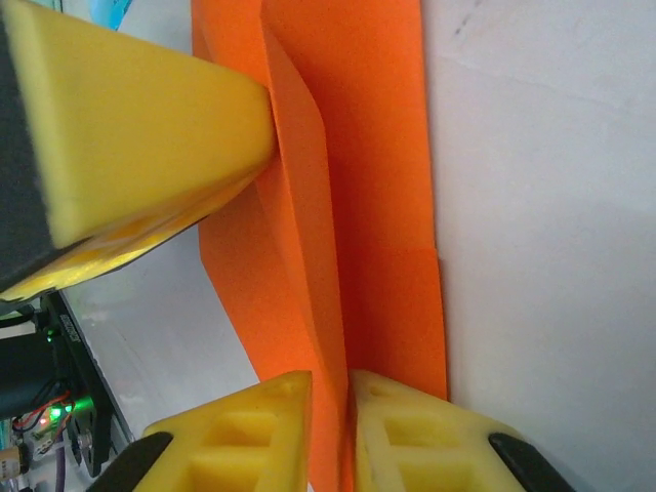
Which lies at the greater depth: pixel (523, 366) or the paper at pixel (359, 205)?
the paper at pixel (359, 205)

For this image, determine the depth of pixel (153, 262). (in cm)
~19.5cm

Please compare pixel (206, 330) and pixel (555, 177) and say which is nearer to the camera.
pixel (555, 177)

